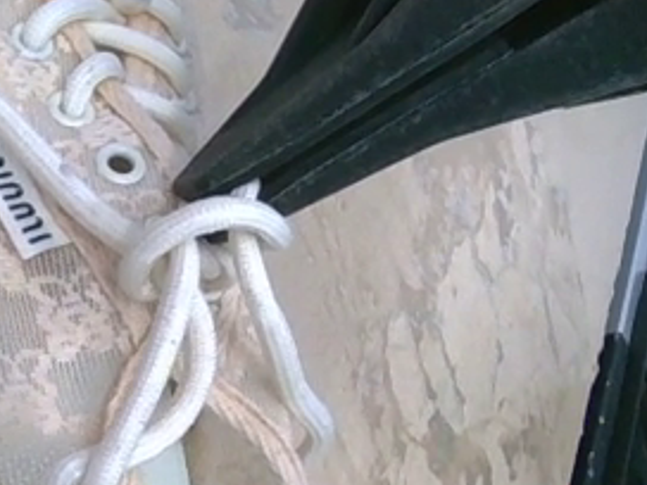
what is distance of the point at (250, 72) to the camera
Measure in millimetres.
roughly 340 mm
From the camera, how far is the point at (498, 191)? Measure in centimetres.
roughly 47.3 cm
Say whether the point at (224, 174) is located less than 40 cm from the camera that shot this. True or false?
true
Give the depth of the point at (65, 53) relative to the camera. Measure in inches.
roughly 7.6 in
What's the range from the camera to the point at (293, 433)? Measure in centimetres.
roughly 18.5 cm
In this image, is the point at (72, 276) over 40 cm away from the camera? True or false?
false
